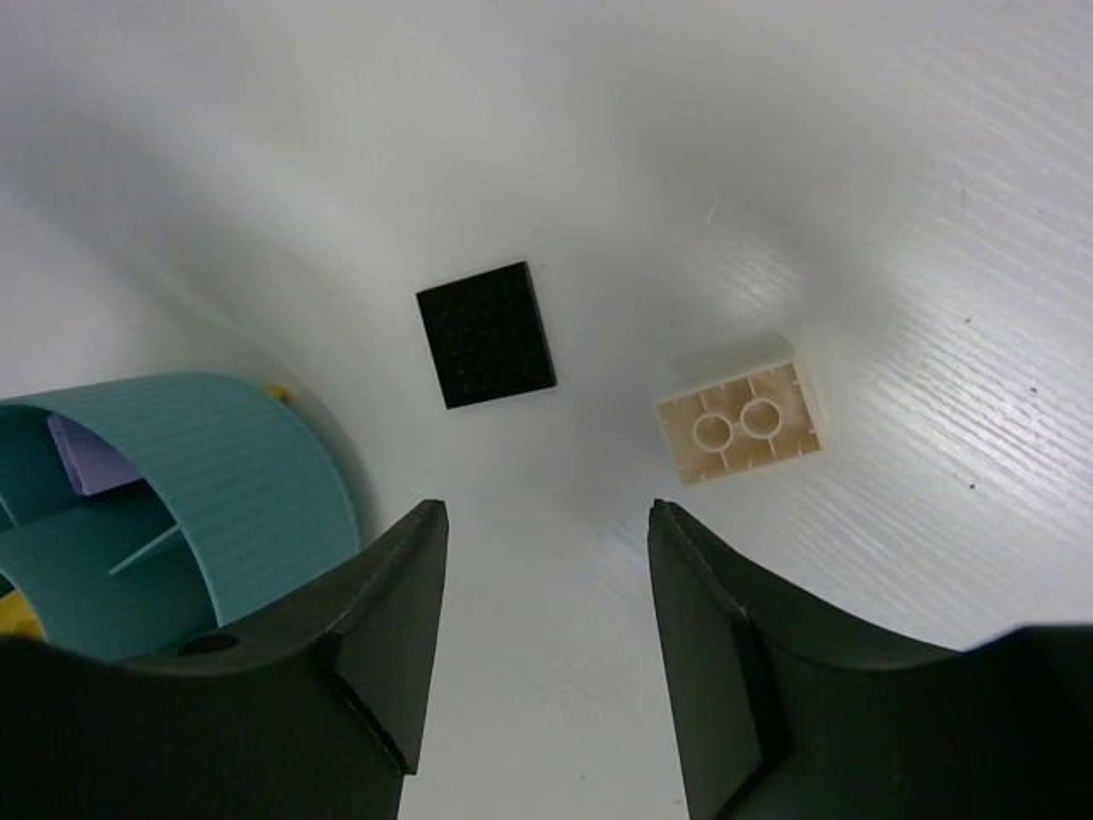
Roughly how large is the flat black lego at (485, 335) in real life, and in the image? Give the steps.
Real span ≈ 4.8 cm
Endpoints: (471, 277), (501, 398)
Span in pixels = √((501 − 471)² + (398 − 277)²) = 125 px
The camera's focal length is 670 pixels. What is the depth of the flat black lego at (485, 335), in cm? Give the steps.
Depth = focal length × real span / span in pixels = 670 × 4.8 / 125 = 25.7 cm
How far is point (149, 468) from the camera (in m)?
0.208
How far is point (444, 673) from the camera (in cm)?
30.4
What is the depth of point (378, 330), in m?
0.278
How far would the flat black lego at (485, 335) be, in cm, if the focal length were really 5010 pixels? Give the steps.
Depth = focal length × real span / span in pixels = 5010 × 4.8 / 125 = 192.4 cm
